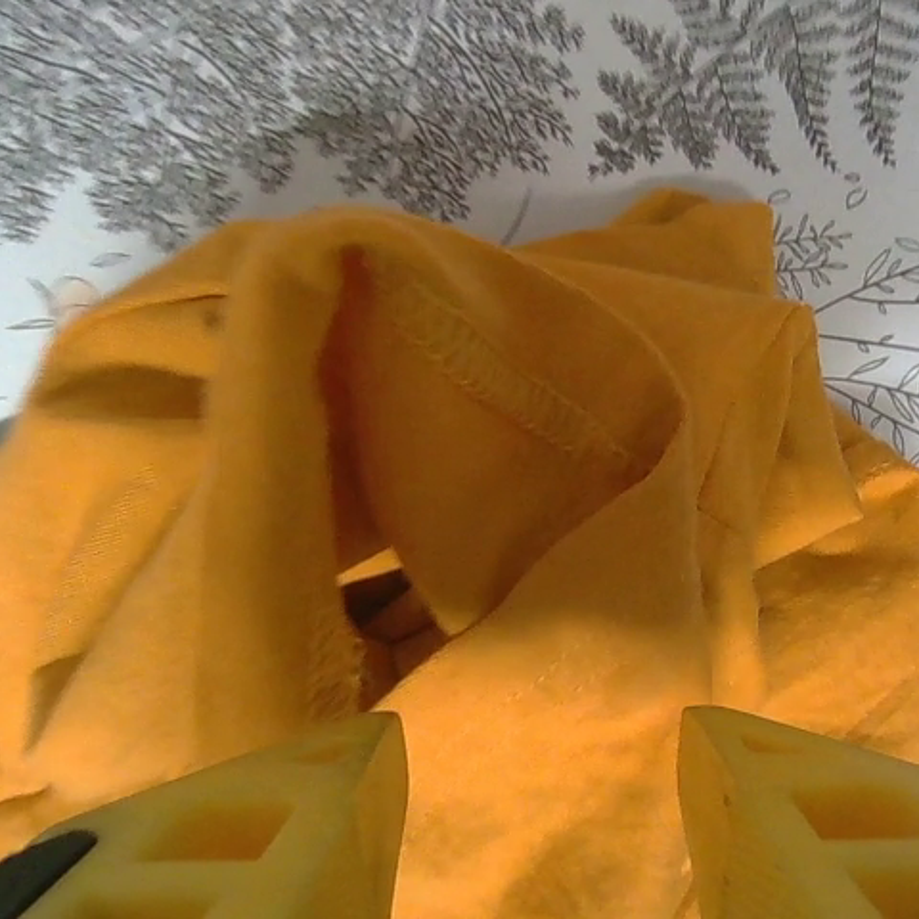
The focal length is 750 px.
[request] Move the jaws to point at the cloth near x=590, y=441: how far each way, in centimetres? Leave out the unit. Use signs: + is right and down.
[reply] [0.8, -2.6]
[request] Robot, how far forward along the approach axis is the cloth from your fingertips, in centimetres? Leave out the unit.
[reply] 3.5
